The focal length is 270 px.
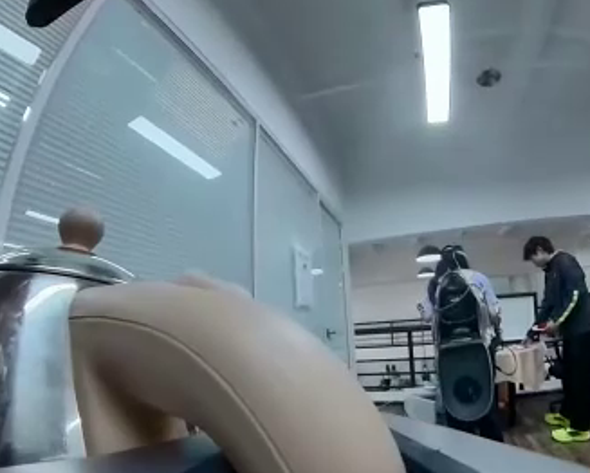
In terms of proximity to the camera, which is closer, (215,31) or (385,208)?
(215,31)

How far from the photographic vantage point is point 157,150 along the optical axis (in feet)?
3.239

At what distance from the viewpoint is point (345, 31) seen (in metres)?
2.260

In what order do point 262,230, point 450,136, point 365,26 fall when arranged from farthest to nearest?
point 450,136, point 365,26, point 262,230

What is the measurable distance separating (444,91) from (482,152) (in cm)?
174.0

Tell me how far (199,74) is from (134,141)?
58.8cm

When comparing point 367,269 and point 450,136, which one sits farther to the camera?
point 367,269

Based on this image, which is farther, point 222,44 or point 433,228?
point 433,228

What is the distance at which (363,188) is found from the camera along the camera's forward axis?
3.635m

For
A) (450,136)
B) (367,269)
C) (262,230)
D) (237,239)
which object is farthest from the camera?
(367,269)

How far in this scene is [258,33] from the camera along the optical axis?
1.912m

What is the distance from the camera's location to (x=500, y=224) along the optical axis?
9.270 feet

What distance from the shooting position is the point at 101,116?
779 millimetres

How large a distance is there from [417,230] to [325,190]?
1.304m

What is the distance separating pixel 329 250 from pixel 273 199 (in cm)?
119.2

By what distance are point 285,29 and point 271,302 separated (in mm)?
2367

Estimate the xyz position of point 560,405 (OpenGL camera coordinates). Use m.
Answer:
(2.505, -1.543, -1.570)

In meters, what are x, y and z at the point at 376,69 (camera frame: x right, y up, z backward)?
(0.811, 1.793, -2.642)

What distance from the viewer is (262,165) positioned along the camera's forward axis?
170.6cm

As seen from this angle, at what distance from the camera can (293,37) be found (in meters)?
2.324

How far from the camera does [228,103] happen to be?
4.797 ft

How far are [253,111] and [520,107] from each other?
3424mm

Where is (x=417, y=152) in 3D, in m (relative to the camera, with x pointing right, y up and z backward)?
(1.625, 1.172, -3.441)
